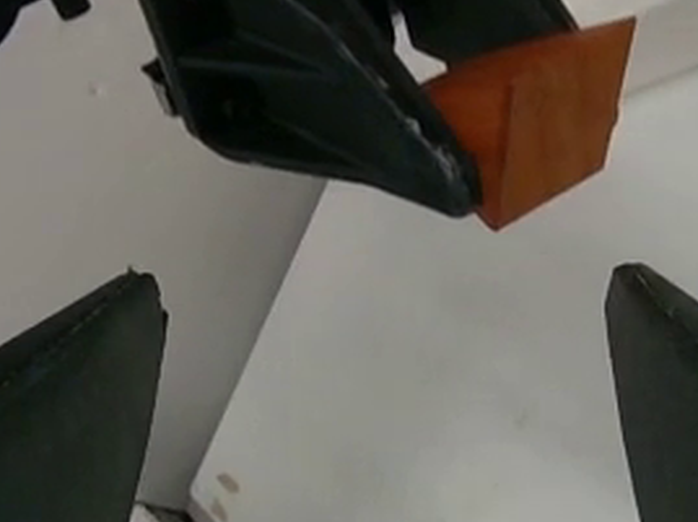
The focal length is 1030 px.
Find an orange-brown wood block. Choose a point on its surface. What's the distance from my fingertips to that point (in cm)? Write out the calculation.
Where the fingertips would meet: pixel (384, 290), depth ≈ 14.9 cm
Orange-brown wood block: pixel (533, 105), depth ≈ 17.8 cm
Ahead = object depth - fingertip depth = 17.8 - 14.9 = 2.9 cm
Right of the fingertips ≈ 2.5 cm
Down from the fingertips ≈ -2.8 cm
Straight-line distance = √(ahead² + right² + down²) = √(2.9² + 2.5² + (-2.8)²) = 4.7 cm
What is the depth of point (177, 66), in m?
0.23
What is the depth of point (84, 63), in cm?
73.2
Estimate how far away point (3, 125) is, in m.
0.71
